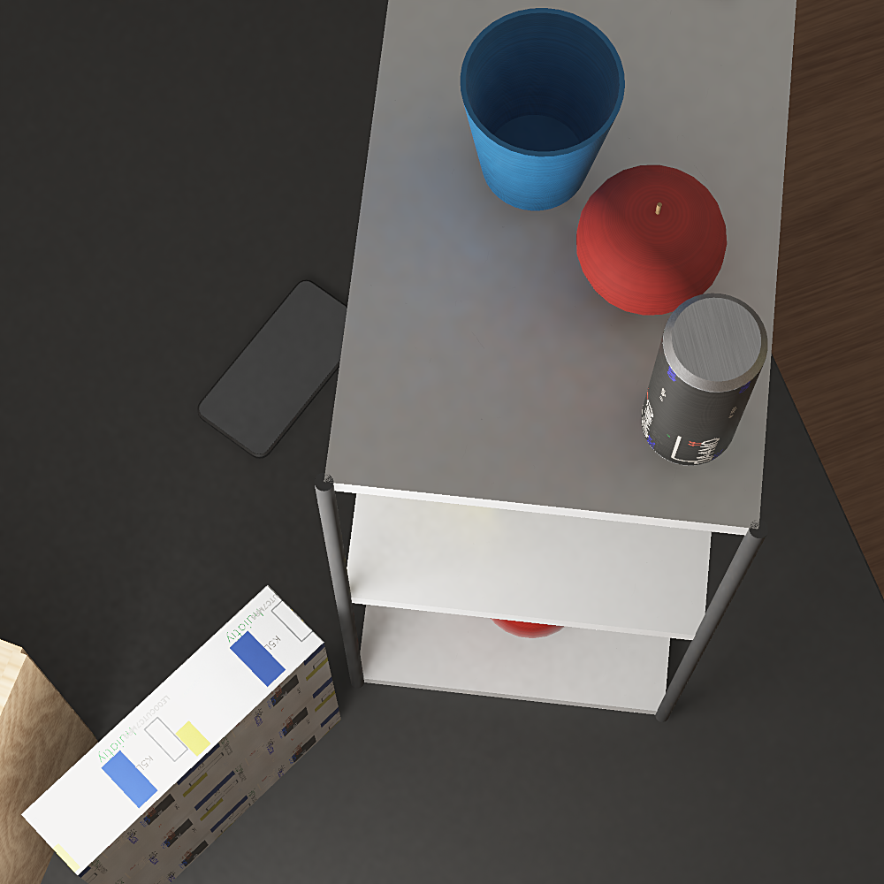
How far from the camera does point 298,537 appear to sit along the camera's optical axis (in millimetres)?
1789

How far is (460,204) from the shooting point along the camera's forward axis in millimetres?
1281

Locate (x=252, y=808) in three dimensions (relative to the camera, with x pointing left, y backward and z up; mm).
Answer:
(148, -1723, -285)

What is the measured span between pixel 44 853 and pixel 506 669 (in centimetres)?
38.1

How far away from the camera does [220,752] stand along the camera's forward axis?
4.881ft

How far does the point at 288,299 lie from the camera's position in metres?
1.84

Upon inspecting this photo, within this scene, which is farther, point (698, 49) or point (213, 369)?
point (213, 369)

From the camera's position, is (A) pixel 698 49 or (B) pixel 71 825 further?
(B) pixel 71 825

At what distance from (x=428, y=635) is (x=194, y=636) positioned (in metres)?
0.19

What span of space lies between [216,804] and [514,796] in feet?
0.82

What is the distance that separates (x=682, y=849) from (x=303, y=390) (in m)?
0.48

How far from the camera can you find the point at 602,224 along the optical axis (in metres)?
1.21

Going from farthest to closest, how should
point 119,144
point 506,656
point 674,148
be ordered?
point 119,144 → point 506,656 → point 674,148

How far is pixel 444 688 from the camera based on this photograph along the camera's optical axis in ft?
5.71

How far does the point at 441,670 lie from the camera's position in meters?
1.74

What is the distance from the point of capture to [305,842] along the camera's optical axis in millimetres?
1715

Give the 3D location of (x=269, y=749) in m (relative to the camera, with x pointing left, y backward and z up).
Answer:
(0.126, -1.608, -0.223)
